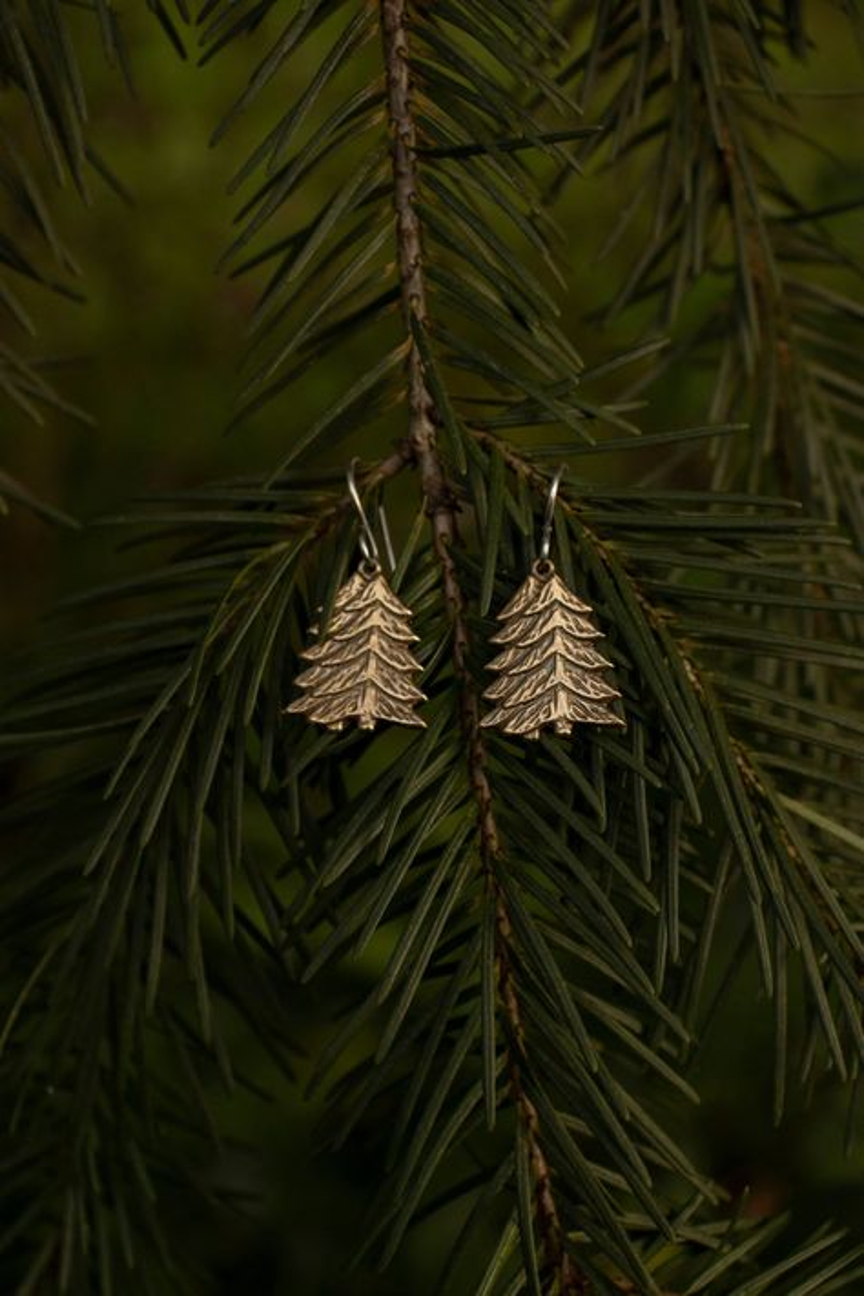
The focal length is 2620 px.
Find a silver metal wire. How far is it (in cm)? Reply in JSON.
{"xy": [361, 514], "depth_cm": 35.0}
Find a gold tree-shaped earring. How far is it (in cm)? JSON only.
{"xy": [549, 655], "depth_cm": 32.0}
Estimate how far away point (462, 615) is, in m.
0.342
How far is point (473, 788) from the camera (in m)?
0.335
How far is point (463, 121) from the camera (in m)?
0.360
